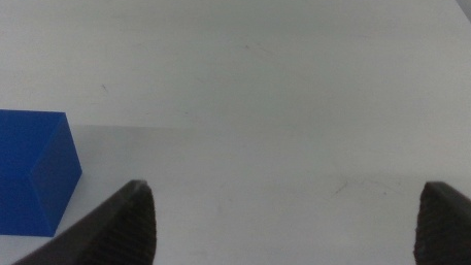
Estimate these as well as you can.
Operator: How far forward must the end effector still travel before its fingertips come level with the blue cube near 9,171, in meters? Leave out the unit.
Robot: 0.108
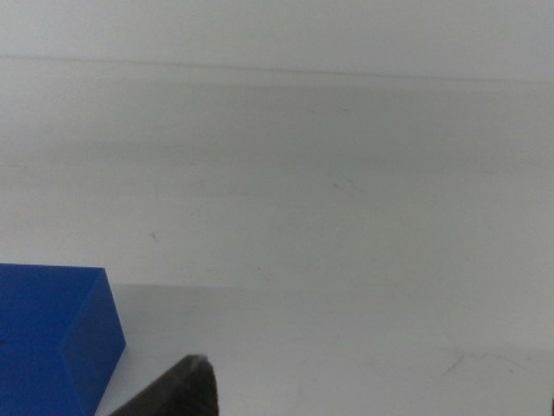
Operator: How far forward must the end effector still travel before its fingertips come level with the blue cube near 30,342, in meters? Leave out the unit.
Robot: 0.109
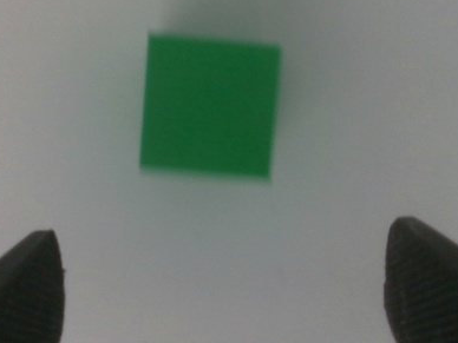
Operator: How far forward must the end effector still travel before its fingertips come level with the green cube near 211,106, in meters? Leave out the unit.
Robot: 0.082
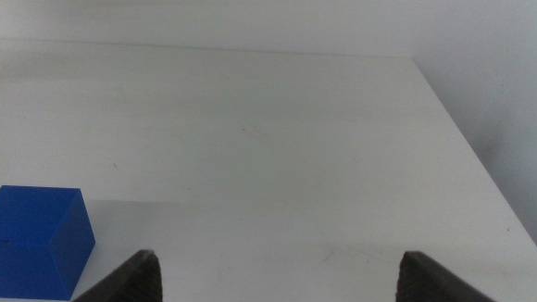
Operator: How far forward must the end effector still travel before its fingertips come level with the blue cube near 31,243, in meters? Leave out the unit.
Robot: 0.108
